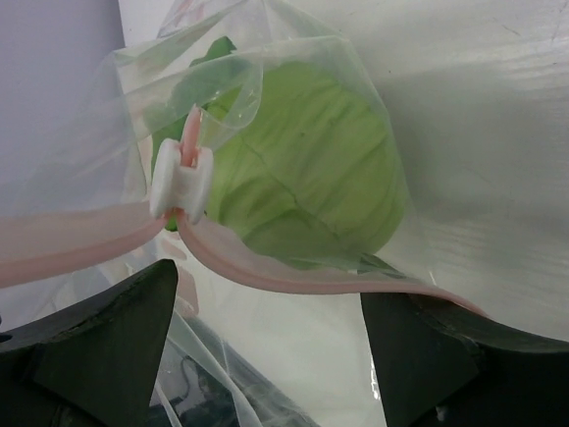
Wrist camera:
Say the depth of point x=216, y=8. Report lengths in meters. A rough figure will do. ~0.31 m
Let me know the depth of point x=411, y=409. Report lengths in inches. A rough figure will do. ~4 in
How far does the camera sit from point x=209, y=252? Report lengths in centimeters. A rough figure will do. ~10 cm
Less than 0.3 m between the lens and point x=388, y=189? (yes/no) Yes
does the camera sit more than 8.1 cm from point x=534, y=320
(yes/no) Yes
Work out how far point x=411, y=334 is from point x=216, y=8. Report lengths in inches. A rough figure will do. ~12 in
